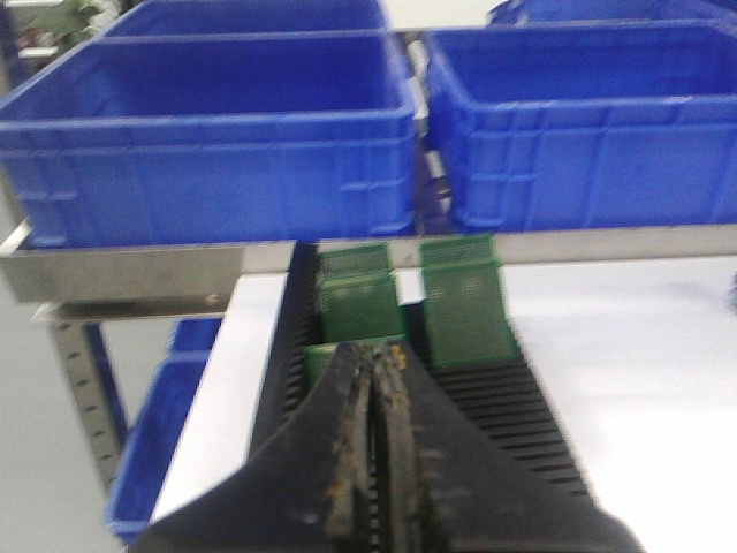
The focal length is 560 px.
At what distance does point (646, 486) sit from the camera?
0.353 meters

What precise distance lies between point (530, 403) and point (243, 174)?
13.86 inches

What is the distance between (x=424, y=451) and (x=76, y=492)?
149.0cm

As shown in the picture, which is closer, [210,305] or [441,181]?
[210,305]

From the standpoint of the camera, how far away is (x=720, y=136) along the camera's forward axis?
0.571 m

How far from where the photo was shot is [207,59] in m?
0.798

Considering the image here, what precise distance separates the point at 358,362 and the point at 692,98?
1.841ft

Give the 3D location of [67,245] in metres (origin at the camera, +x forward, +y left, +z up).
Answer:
(0.610, 0.324, 0.005)

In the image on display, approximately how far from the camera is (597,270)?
610mm

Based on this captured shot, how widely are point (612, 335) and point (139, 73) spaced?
700mm

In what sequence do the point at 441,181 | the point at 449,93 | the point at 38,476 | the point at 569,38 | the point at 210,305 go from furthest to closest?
the point at 38,476, the point at 569,38, the point at 441,181, the point at 210,305, the point at 449,93

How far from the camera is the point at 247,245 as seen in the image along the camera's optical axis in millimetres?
609

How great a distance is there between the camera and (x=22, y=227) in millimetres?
648

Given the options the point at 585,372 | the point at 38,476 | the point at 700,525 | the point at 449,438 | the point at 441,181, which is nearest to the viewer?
the point at 449,438

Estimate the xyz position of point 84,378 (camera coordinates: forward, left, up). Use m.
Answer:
(0.835, 0.417, -0.187)

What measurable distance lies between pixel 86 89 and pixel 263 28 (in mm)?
432

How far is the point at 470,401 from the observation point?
38.1 centimetres

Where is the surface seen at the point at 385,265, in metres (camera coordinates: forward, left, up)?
(0.467, -0.013, -0.012)

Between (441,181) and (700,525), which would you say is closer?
(700,525)

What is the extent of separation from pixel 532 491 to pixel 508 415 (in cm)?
31.9

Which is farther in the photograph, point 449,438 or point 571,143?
point 571,143

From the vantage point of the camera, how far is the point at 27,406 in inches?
61.87

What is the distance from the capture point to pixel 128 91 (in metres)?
0.818
